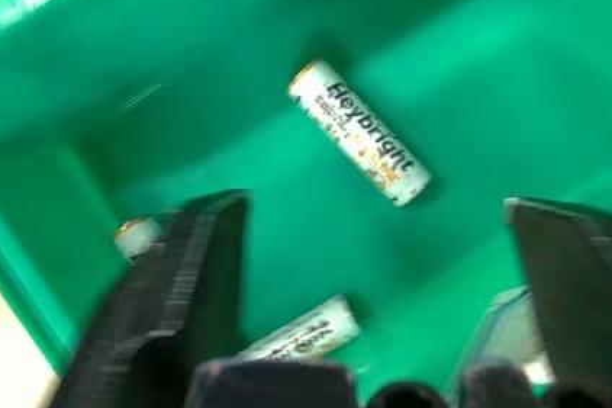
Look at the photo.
Query: How wide do my fingers need to spread to hold the battery at (x=319, y=90)? Use inches.
Result: roughly 0.6 in
Query: wondering how long the battery at (x=319, y=90) is
Use inches.
Result: roughly 2.0 in
